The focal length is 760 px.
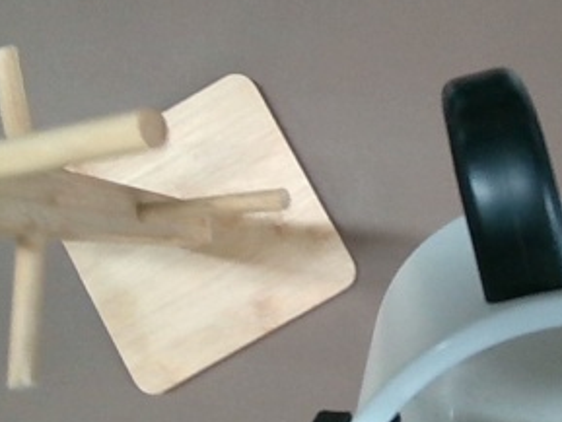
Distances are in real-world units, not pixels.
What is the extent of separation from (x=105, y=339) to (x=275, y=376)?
0.376ft

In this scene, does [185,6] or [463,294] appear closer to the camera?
[463,294]

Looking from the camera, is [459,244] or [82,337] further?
[82,337]

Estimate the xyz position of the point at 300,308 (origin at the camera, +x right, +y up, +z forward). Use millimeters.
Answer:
(14, -62, 486)

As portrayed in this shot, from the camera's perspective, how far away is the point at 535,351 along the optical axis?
19.6cm

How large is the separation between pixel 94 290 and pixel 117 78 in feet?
0.467

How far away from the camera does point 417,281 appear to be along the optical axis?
0.512 feet

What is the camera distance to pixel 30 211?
0.870 feet

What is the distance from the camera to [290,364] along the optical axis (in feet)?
1.625

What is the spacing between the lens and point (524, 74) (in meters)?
0.479

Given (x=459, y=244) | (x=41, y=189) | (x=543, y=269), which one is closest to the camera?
(x=543, y=269)

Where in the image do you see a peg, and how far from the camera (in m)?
(39, 154), 0.184 m

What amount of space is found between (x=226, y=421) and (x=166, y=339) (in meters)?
0.066

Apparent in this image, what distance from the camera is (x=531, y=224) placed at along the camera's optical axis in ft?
0.368

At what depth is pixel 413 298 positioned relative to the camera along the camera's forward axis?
0.487 feet

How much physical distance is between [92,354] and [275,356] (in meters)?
0.121

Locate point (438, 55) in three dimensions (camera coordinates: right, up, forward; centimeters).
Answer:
(10.5, 10.3, 49.0)

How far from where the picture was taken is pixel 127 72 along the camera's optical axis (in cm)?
52.8

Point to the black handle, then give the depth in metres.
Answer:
(506, 183), 0.113 metres
